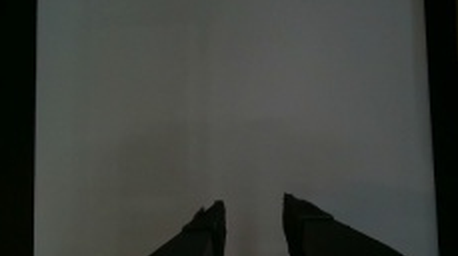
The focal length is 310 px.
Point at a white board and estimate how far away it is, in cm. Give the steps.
Pixel: (223, 63)
Opposite edges: (37, 176), (433, 176)
Apparent span = 433 - 37 = 396 px
Actual span ≈ 27.5 cm
Distance = focal length × actual span / apparent span = 310 × 27.5 / 396 = 21.5 cm
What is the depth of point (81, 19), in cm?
22.9
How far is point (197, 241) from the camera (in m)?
0.103
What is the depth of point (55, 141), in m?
0.225
